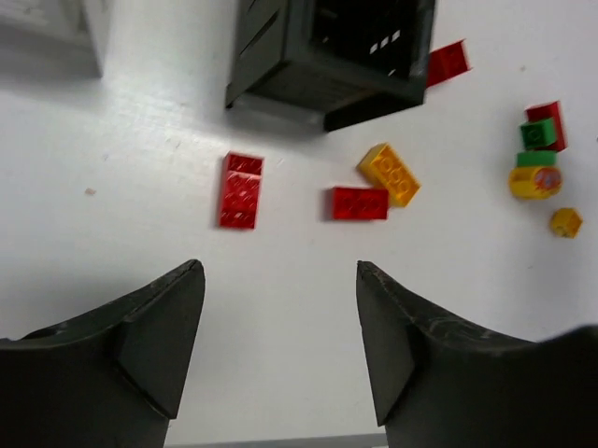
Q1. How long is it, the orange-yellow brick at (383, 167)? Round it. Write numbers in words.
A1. seven centimetres

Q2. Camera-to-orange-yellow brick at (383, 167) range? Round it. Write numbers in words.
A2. thirty-eight centimetres

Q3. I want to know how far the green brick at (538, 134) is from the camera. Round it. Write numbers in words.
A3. forty-seven centimetres

